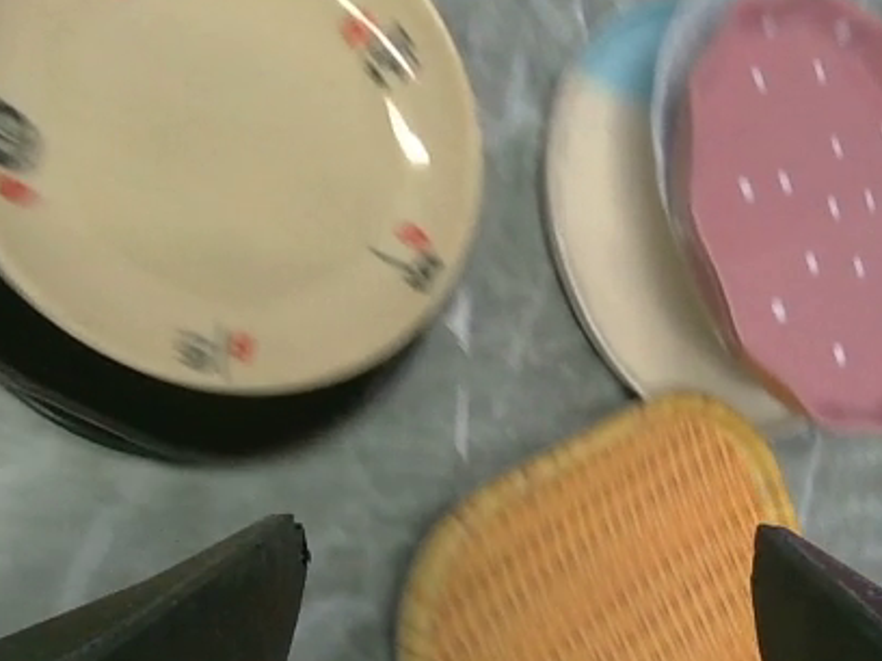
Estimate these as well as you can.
<question>Which way should the cream plate @ <197, 126> slide to get closer to the centre of the photo, right or left?</question>
<answer>right</answer>
<question>Which way should I slide the picture under the crop box to centre the pink-and-cream plate @ <826, 212>, left or right?</question>
<answer>left</answer>
